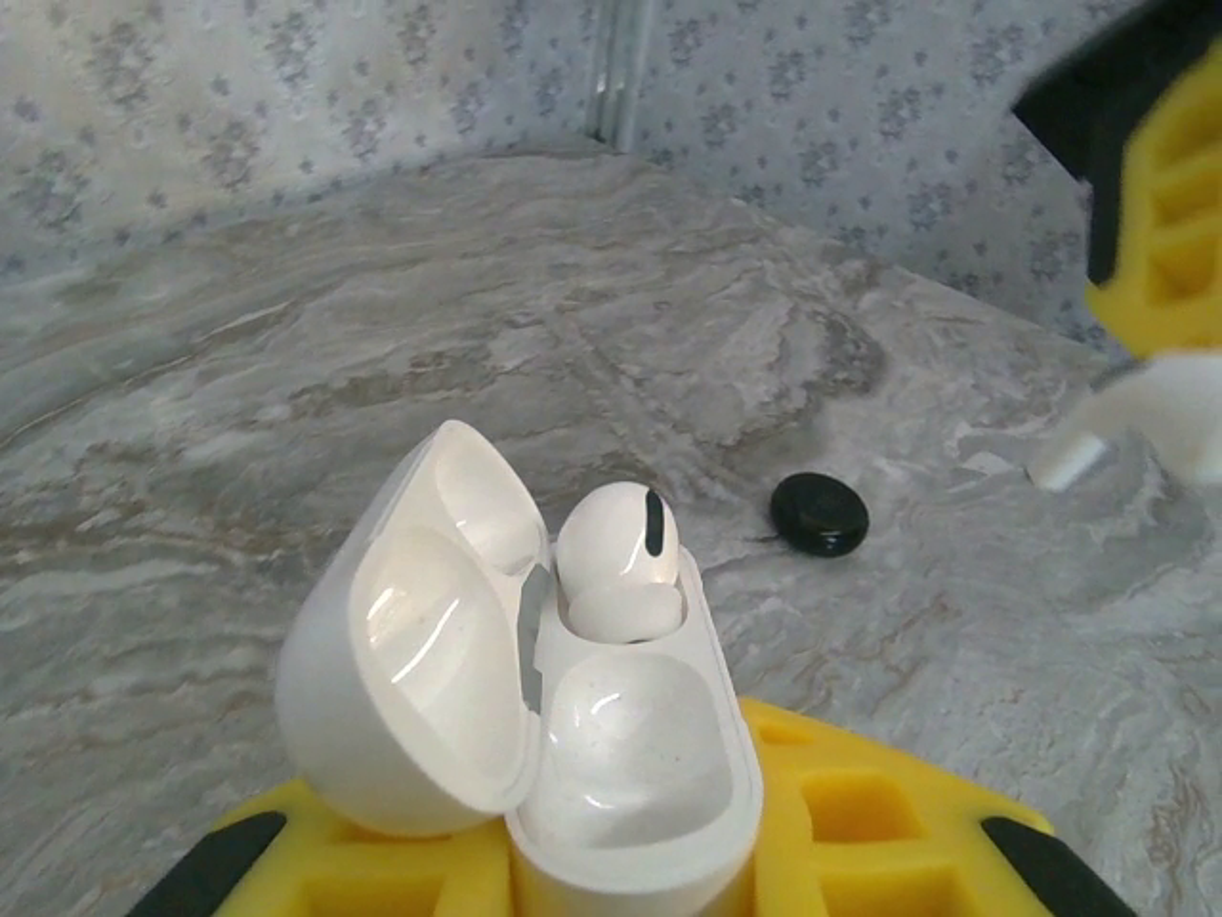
Should the photographer's focus distance for the black round disc be set nearer or farther compared with that for the lid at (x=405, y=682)?
Answer:
Farther
To tow the black round disc farther from the seated earbud at (x=617, y=539), which way should the robot drag it, left or right?
Answer:
Right
From the camera's view, to catch the lid before it topples sideways into the seated earbud at (x=617, y=539), put the support on its left or right side?
Answer:
Right
Would nudging the black round disc leftward in the camera's view give it more room from the lid?
Answer:
No
For the lid and the black round disc to be equally far from the camera by moving only the lid, should the lid go away from the camera or toward the camera?
Answer:
Away from the camera
When sorting by increasing size, is it an error if the seated earbud at (x=617, y=539) comes later than the black round disc?
Answer:
Yes
